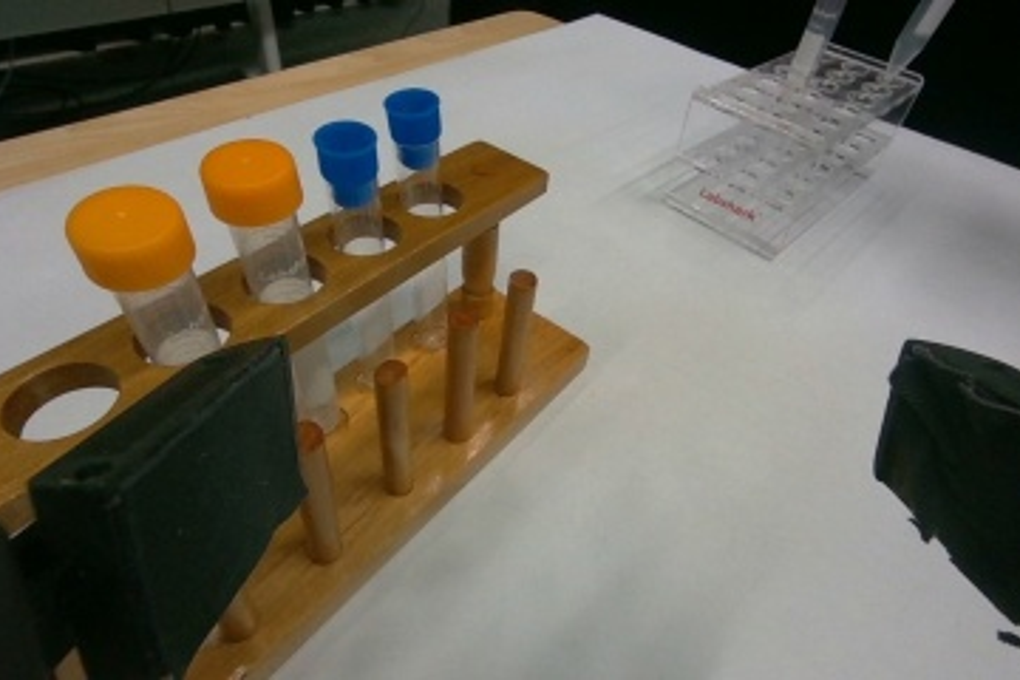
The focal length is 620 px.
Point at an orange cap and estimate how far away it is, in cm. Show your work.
Position in the image: (247, 168)
Opposite edges: (208, 194), (296, 172)
Apparent span = sqrt((296 - 208)**2 + (194 - 172)**2) = 91 px
Physical span ~ 1.9 cm
Depth = focal length * physical span / apparent span = 620 * 1.9 / 91 = 12.9 cm
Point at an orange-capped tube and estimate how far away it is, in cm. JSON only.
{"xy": [126, 225], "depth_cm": 12.0}
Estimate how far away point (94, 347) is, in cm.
14.8
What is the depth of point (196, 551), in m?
0.07
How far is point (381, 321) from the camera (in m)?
0.22
